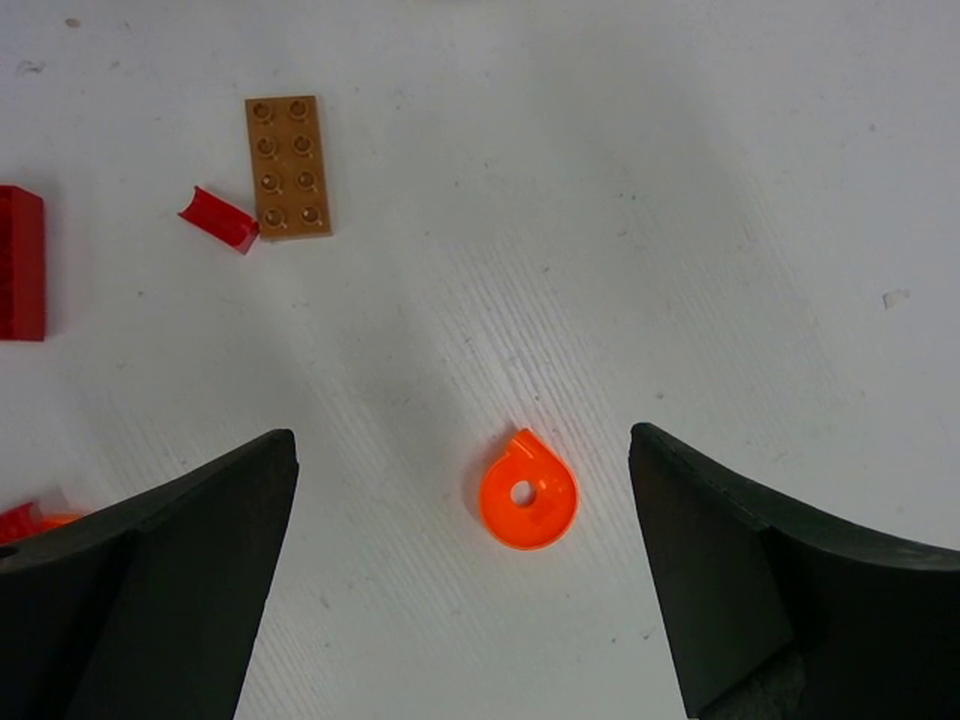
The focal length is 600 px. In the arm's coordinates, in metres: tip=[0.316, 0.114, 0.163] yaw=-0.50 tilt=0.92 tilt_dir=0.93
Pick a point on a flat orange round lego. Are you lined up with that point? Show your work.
Flat orange round lego: pixel (530, 491)
Going straight down, the gripper lands at: (424, 414)
Gap right in the picture ≈ 0.050 m
Gap up in the picture ≈ -0.038 m
Picture right, in the arm's axes = (cos(yaw), sin(yaw)) = (cos(-0.50), sin(-0.50)) = (0.878, -0.479)
Picture up, in the arm's axes = (-sin(yaw), cos(yaw)) = (0.479, 0.878)
Move = gap right × picture right + gap up × picture up = 0.050 × (0.878, -0.479) + (-0.038) × (0.479, 0.878) = (0.026, -0.057) m
Goal = tip + move = (0.316, 0.114) + (0.026, -0.057) = (0.342, 0.057) m
Length of the move = √(0.026² + (-0.057)²) = 0.063 m
Lined up (within 0.02 m)? 0.063 ≥ 0.02, so no
